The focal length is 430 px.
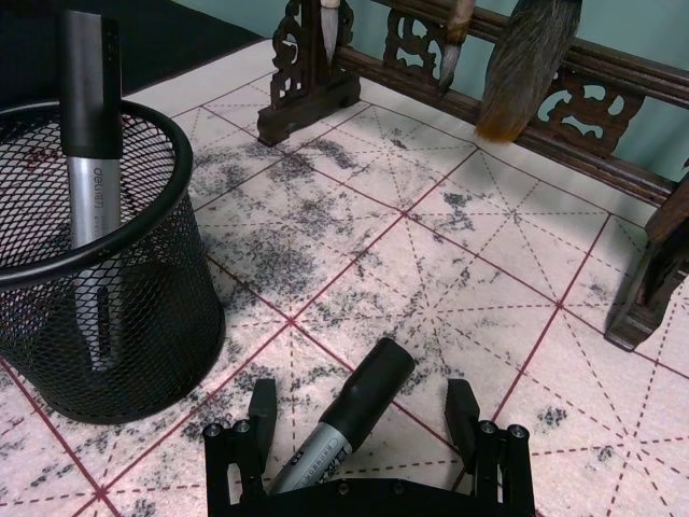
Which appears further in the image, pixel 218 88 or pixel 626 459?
pixel 218 88

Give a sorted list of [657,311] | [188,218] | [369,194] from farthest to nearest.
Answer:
[369,194]
[657,311]
[188,218]

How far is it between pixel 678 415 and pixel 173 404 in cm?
22.0

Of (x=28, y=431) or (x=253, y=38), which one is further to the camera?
(x=253, y=38)

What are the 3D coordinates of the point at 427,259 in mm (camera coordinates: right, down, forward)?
(48, 0, 239)

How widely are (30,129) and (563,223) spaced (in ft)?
0.925

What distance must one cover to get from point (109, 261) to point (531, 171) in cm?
27.8

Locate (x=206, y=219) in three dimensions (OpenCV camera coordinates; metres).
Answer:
(-0.081, -0.024, 0.253)

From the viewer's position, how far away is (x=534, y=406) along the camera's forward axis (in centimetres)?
18.5

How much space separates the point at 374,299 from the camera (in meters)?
0.219

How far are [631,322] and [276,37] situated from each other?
25.8cm

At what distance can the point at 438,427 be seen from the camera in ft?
0.583

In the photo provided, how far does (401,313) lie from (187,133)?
214 mm

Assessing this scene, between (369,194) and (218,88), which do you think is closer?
(369,194)

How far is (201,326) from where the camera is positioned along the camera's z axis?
0.176m

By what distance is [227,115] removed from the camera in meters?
0.332

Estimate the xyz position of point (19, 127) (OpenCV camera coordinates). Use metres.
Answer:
(-0.123, -0.050, 0.160)

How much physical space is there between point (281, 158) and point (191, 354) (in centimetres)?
16.6

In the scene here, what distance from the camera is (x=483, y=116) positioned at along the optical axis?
214 millimetres

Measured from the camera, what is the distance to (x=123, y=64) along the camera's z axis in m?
0.384

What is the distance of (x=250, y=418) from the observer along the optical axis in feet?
0.466

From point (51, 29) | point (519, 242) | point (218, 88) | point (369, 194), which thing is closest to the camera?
point (519, 242)

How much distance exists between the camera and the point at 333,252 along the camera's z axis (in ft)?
0.785
